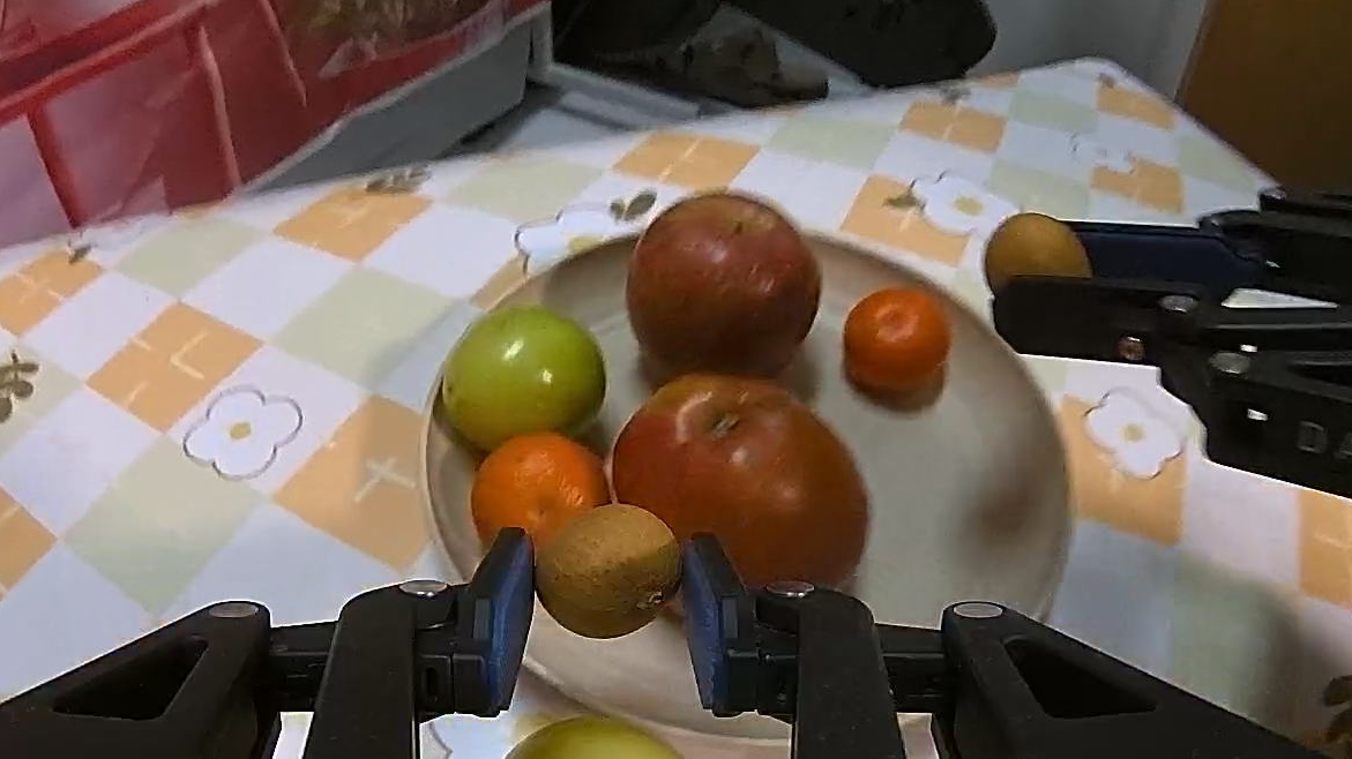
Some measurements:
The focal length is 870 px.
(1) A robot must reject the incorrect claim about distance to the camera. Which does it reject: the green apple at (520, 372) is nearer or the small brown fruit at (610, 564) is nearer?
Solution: the green apple is nearer
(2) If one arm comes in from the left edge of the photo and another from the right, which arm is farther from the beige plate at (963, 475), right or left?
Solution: left
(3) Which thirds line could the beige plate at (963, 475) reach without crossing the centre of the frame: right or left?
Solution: right
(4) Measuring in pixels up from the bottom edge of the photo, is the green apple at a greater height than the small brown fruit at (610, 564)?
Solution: yes
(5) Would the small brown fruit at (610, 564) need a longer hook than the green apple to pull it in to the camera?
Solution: no
